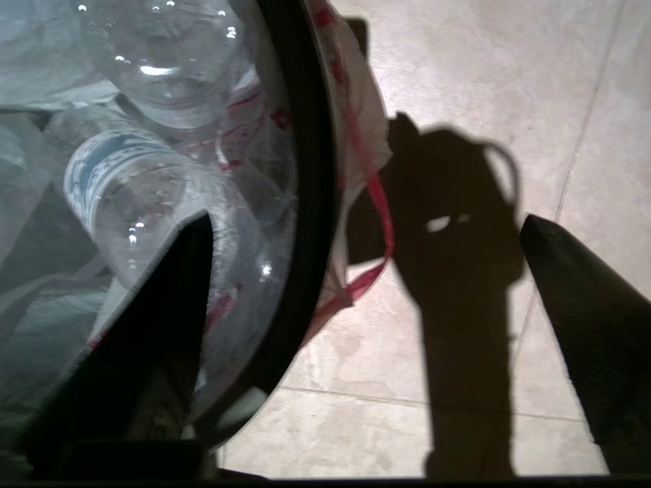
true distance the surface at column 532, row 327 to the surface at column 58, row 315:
42.9 cm
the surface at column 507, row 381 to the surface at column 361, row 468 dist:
20.0 cm
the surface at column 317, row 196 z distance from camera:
12.4 cm
